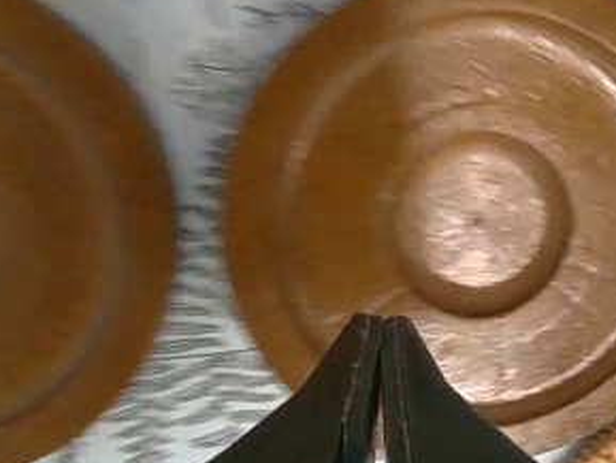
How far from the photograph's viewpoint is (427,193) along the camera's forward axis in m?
0.175

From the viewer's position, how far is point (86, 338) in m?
0.180

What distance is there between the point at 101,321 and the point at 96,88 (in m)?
0.048

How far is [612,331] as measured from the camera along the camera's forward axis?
0.177 m

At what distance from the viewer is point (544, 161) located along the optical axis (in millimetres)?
171

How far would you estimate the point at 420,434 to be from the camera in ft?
0.293

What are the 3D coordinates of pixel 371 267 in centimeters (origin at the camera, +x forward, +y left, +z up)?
(17.8, -1.4, -0.8)

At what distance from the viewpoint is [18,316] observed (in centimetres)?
18.1

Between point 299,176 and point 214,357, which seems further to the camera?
point 214,357

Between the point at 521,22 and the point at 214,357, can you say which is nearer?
the point at 521,22

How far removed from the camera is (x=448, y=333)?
0.591ft

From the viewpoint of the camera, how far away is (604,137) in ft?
0.550

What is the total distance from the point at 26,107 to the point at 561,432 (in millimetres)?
134

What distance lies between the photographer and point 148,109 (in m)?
0.179

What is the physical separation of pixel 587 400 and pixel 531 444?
1.7 cm

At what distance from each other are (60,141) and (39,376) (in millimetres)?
51

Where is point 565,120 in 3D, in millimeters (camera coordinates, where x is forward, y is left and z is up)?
(168, -54, 23)

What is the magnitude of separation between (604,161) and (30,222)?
0.119 metres

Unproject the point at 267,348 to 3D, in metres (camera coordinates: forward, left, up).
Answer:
(0.180, 0.008, -0.025)

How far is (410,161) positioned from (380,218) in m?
0.014
